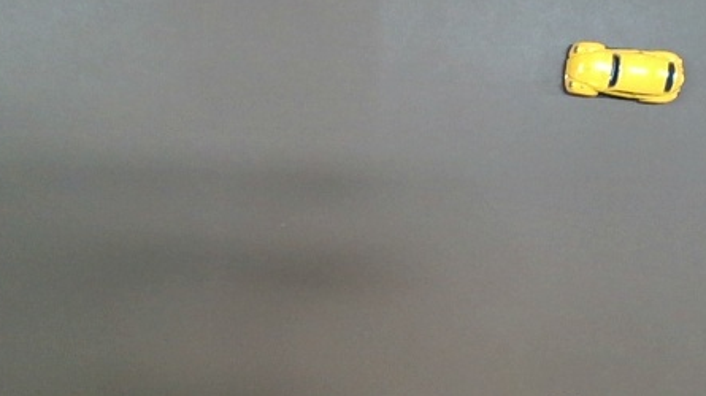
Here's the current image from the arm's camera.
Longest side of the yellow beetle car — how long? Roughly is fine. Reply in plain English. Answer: My estimate is 10 cm.
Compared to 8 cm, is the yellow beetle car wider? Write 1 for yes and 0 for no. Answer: 0
